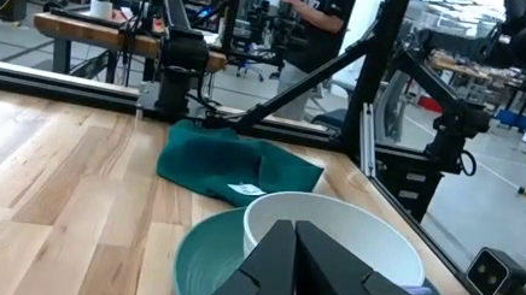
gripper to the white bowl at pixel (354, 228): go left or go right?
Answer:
Right.
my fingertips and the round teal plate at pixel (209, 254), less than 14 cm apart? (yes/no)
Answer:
No.
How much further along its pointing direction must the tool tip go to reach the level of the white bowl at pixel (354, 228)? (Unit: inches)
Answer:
9.8 in.
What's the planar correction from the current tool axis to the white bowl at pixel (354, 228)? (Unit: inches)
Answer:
3.1 in right, 5.1 in down.
